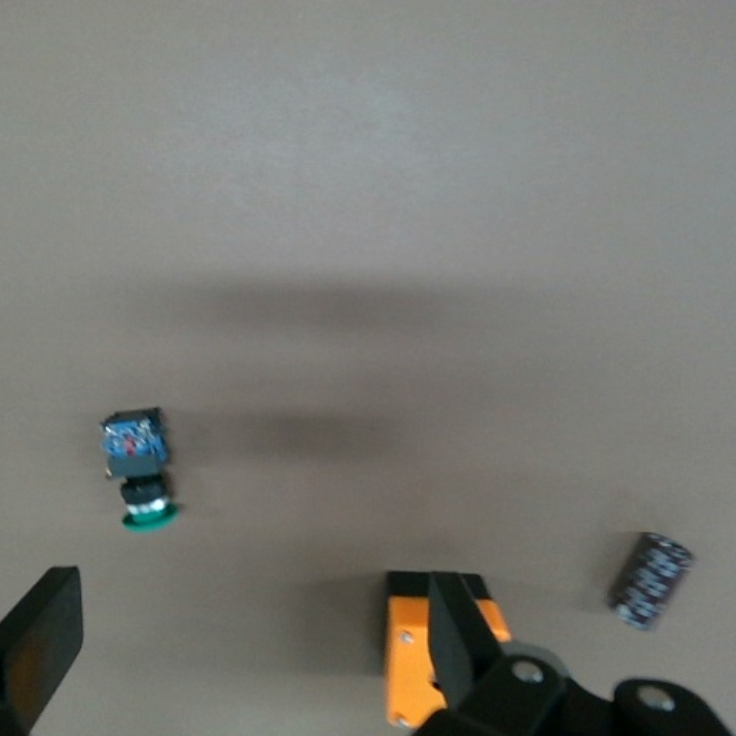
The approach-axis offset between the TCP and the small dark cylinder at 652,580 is 22 cm.
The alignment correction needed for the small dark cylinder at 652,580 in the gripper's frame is 25 cm right and 11 cm down.
